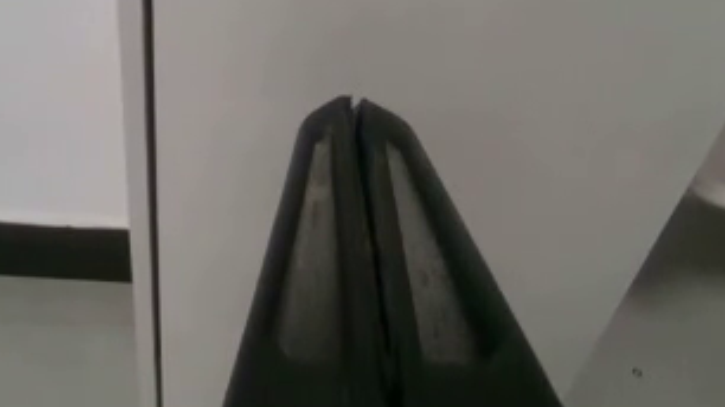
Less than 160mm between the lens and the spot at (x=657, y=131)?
No

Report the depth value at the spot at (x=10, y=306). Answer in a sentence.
The z-distance from the camera to the spot at (x=10, y=306) is 684mm.

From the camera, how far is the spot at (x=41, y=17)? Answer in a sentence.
The spot at (x=41, y=17) has a depth from the camera of 536mm.

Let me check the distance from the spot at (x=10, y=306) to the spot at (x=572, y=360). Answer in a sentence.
The Euclidean distance from the spot at (x=10, y=306) to the spot at (x=572, y=360) measures 500mm.

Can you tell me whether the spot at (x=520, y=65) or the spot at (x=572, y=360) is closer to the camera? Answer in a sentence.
Looking at the spot at (x=520, y=65) and the spot at (x=572, y=360), the camera sits closer to the spot at (x=520, y=65).

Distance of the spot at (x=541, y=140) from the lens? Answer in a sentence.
From where the picture was taken, the spot at (x=541, y=140) is about 314mm away.

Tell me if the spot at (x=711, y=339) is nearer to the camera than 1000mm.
Yes

